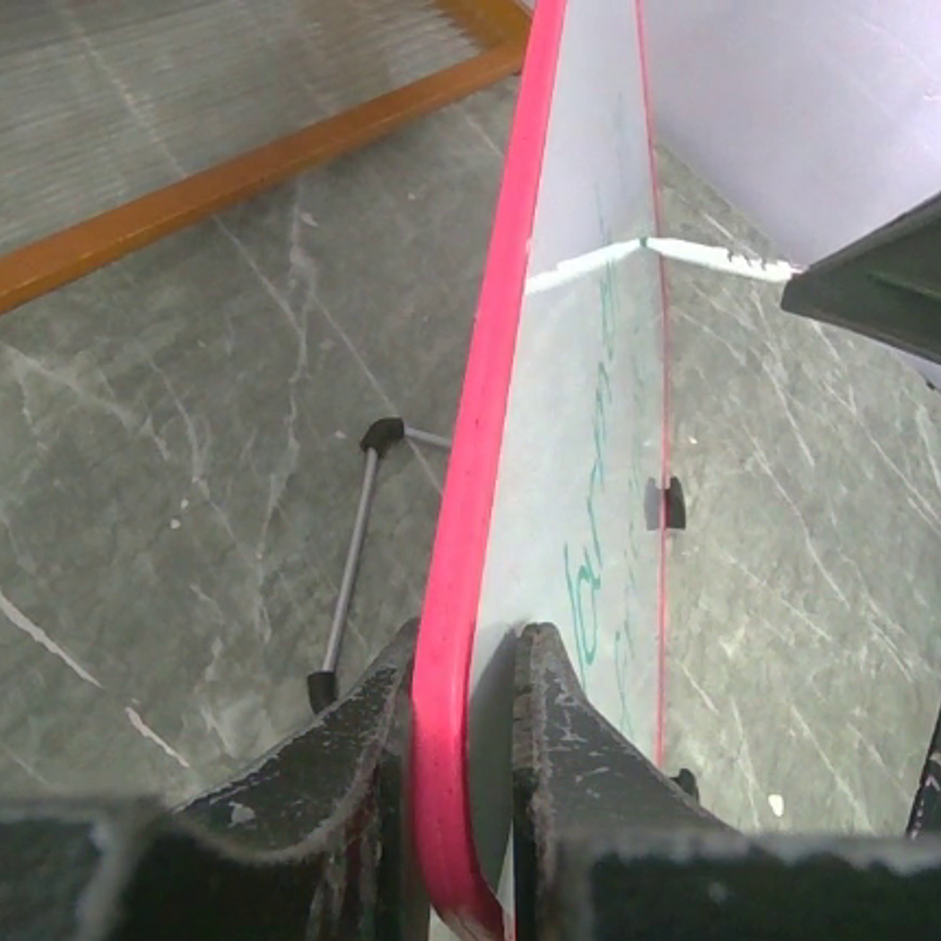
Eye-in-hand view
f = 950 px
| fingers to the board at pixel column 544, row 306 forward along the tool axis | 5 cm |
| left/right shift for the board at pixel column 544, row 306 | right 1 cm |
